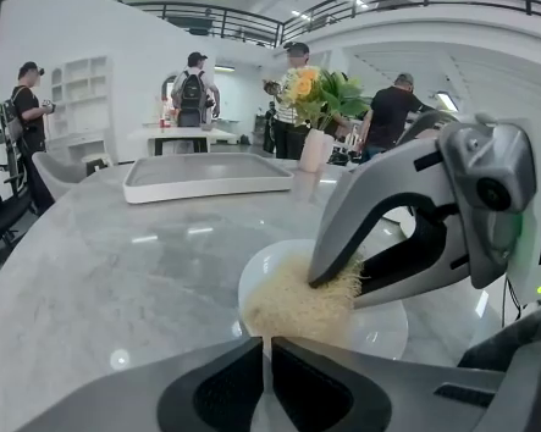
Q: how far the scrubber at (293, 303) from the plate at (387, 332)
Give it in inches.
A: 3.9 in
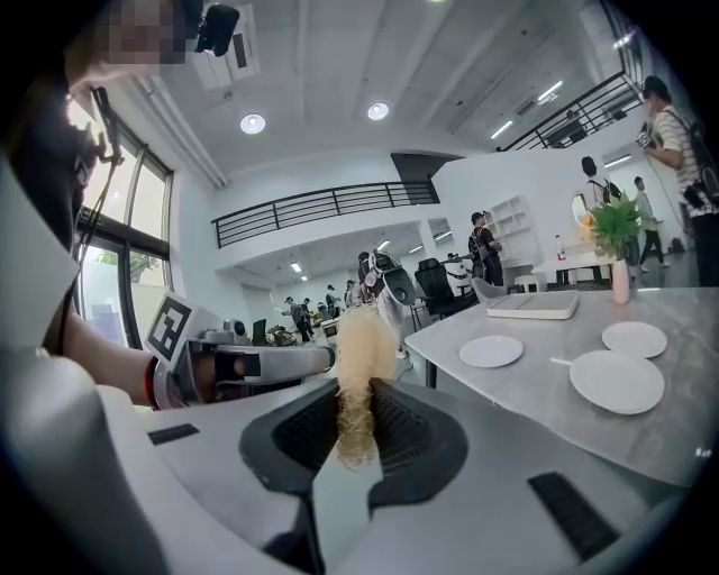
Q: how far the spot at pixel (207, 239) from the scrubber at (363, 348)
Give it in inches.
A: 174.8 in
